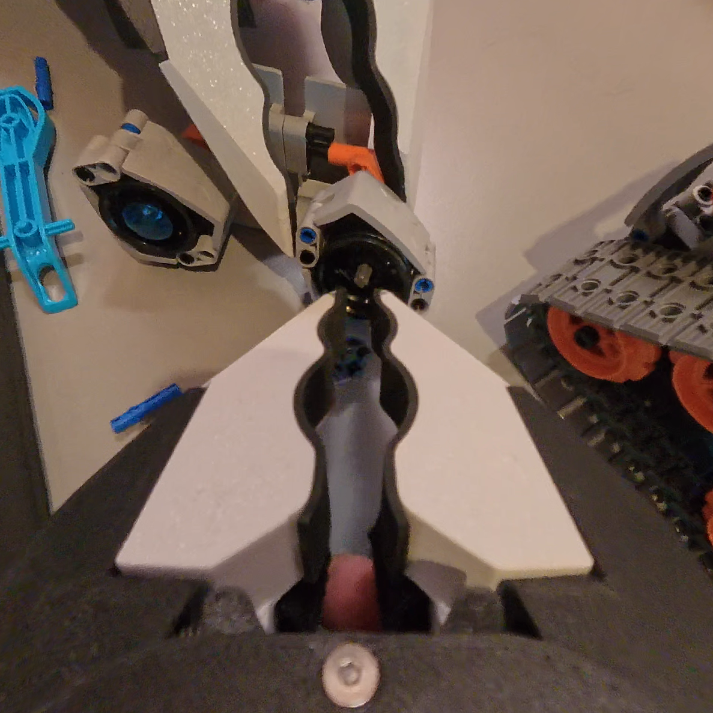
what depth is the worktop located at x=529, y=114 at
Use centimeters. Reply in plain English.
The distance from the camera to the worktop located at x=529, y=114 comes out to 21.7 centimetres.
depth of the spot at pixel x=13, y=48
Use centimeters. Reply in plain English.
The z-distance from the camera to the spot at pixel x=13, y=48 is 20.6 centimetres.
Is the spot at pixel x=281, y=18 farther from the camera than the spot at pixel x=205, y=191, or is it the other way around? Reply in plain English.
Out of the spot at pixel x=281, y=18 and the spot at pixel x=205, y=191, the one further from the camera is the spot at pixel x=281, y=18.
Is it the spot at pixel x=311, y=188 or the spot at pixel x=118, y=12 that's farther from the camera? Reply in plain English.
Seen from the camera, of the spot at pixel x=311, y=188 and the spot at pixel x=118, y=12 the further one is the spot at pixel x=118, y=12.
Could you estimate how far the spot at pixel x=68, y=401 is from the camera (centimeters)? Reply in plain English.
Looking through the camera, the spot at pixel x=68, y=401 is about 16.6 centimetres away.
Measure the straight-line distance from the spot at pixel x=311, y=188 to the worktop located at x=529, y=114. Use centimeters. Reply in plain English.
The real-world distance between the spot at pixel x=311, y=188 and the worktop located at x=529, y=114 is approximately 12.2 centimetres.
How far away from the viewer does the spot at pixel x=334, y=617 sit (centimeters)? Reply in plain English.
The distance between the lens and the spot at pixel x=334, y=617 is 15.2 centimetres.
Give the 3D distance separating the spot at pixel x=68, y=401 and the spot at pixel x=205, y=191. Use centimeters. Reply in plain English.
The actual distance between the spot at pixel x=68, y=401 and the spot at pixel x=205, y=191 is close to 8.5 centimetres.
